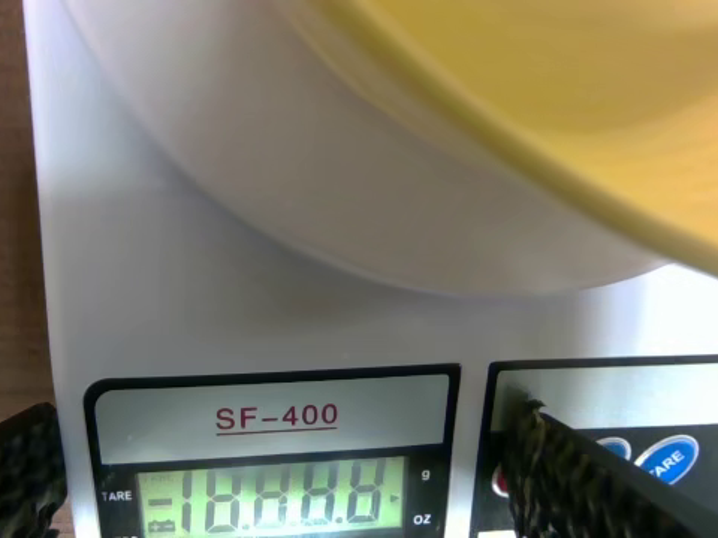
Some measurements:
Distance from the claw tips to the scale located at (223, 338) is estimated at 2.7 cm.
